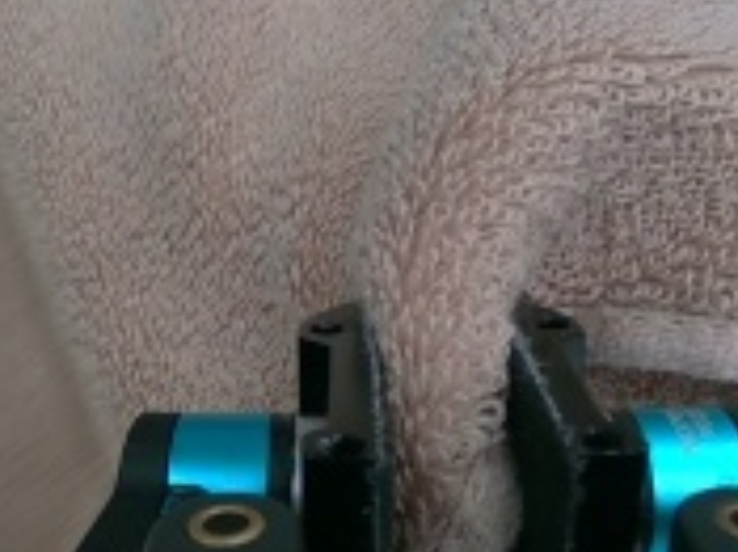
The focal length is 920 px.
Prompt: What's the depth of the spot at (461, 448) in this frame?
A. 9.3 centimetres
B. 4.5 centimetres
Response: A.

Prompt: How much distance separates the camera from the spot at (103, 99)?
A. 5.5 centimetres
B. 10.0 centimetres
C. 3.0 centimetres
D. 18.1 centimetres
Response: D.

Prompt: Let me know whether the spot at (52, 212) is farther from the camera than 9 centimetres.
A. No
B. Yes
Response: B.

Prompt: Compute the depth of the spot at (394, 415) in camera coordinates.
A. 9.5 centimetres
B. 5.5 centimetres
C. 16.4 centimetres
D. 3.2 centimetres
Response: A.

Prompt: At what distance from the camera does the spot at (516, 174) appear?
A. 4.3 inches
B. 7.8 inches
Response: A.

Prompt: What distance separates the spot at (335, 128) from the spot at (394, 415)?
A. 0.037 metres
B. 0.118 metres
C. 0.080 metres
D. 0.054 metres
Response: C.

